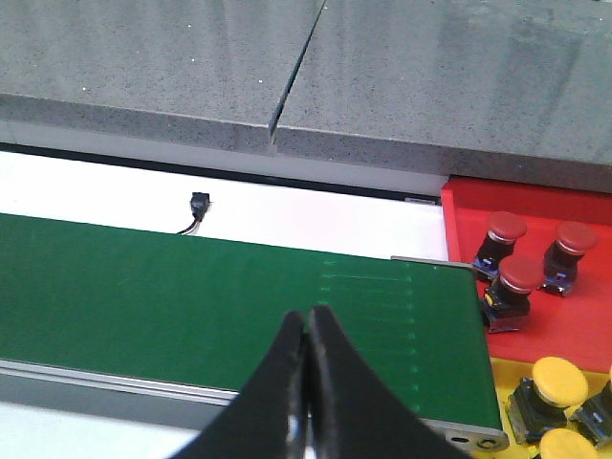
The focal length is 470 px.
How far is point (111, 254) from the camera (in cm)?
42.8
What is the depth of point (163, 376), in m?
0.346
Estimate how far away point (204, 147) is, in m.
0.599
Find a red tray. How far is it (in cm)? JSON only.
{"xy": [570, 327], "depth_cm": 46.1}
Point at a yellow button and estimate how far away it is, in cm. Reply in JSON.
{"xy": [561, 382], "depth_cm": 33.8}
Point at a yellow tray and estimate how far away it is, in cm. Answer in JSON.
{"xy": [509, 372], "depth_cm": 40.6}
